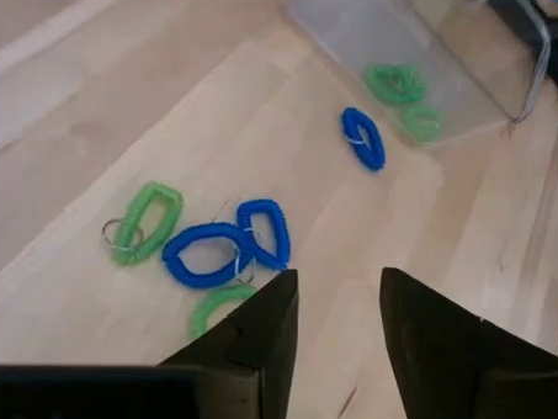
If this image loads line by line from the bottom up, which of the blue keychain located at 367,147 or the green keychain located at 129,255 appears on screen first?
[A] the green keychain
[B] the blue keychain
[A] the green keychain
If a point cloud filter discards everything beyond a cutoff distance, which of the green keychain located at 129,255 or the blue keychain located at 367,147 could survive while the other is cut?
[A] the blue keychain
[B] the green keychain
[B] the green keychain
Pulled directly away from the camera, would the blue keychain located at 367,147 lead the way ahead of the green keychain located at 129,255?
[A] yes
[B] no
[A] yes
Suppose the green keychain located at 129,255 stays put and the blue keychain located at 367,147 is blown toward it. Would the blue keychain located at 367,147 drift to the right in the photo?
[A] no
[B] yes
[A] no
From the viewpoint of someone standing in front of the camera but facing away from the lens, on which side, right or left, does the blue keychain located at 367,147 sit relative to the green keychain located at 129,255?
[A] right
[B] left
[A] right
